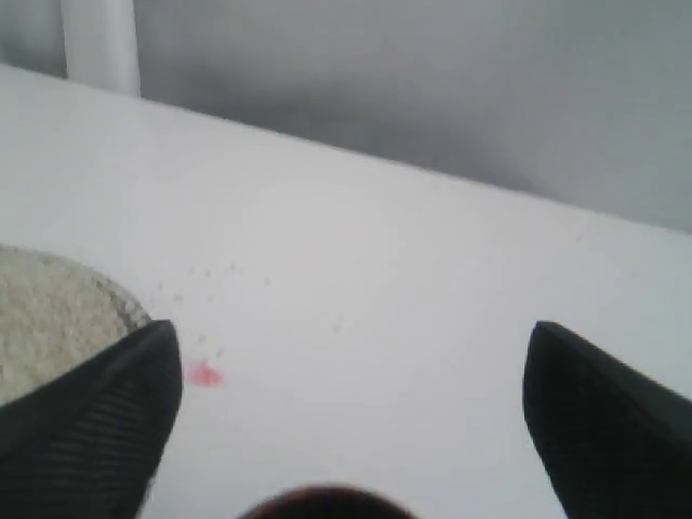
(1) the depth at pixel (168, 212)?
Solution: 38.8 centimeters.
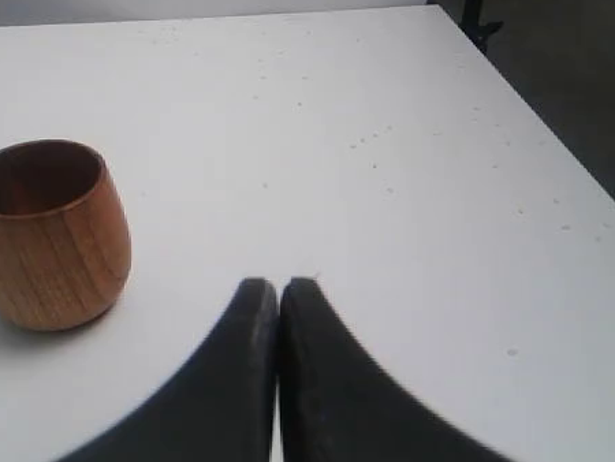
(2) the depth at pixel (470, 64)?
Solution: 60.0 centimeters.
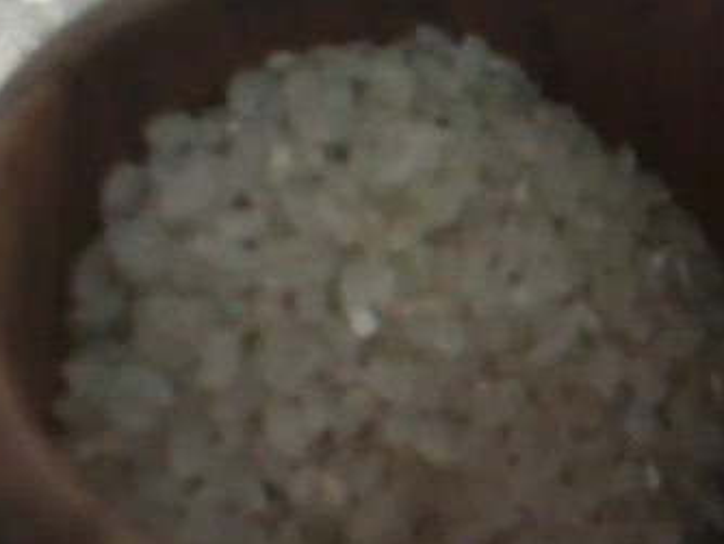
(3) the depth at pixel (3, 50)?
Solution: 16.5 centimeters.
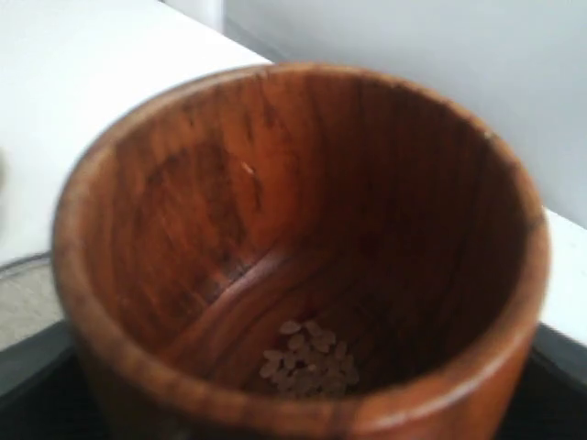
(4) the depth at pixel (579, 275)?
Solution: 40.6 centimeters.
